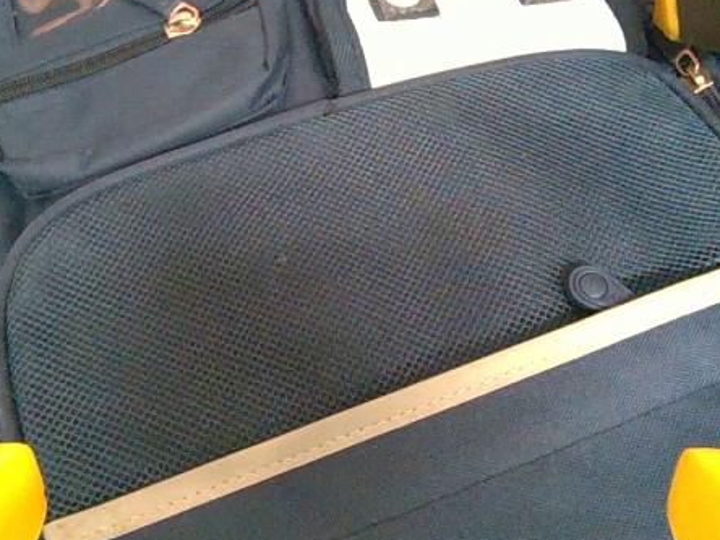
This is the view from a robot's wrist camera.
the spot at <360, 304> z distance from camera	7.1 inches
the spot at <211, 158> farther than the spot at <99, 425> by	1.2 inches
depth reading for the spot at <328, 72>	8.7 inches
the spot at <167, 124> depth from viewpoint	8.4 inches
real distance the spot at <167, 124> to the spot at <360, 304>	3.6 inches
